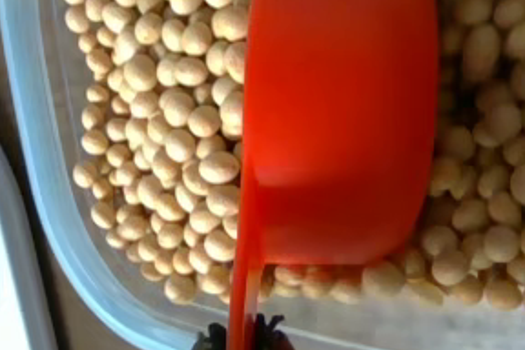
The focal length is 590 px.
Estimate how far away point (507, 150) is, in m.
0.10
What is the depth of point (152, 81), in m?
0.13
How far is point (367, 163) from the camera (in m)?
0.09
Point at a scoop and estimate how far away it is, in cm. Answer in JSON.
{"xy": [341, 48], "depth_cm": 9.0}
